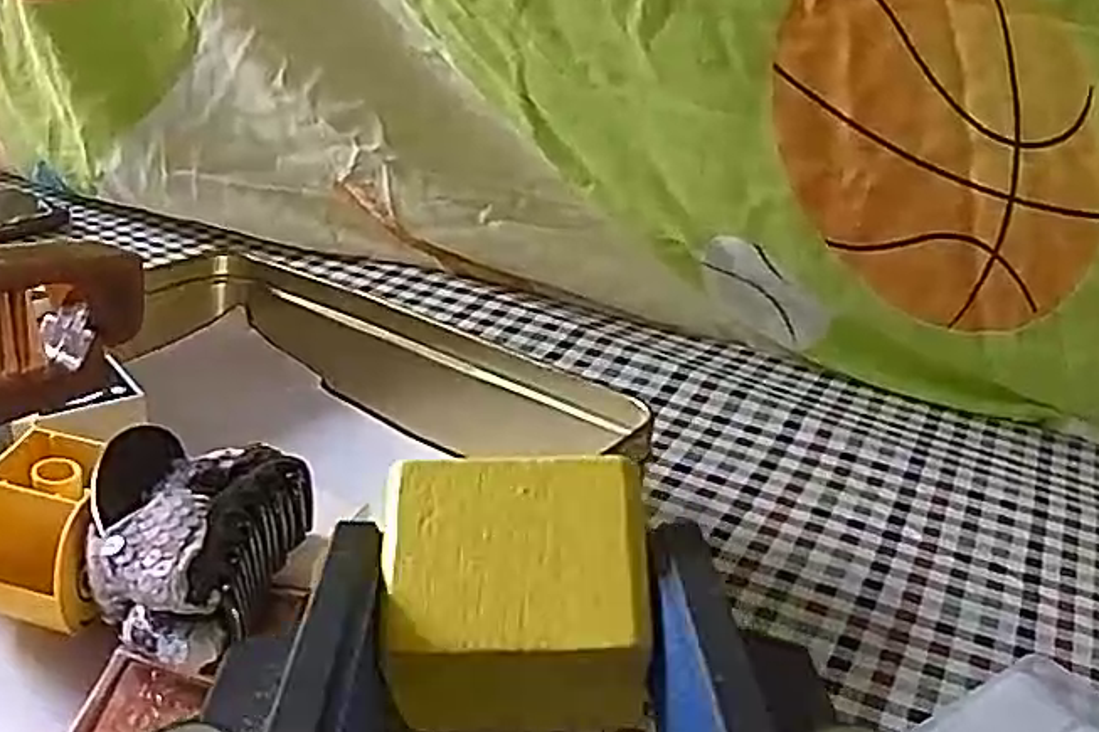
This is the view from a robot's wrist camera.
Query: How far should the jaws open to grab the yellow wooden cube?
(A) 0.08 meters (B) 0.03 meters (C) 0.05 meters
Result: (B) 0.03 meters
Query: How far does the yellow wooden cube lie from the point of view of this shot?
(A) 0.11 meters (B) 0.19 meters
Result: (A) 0.11 meters
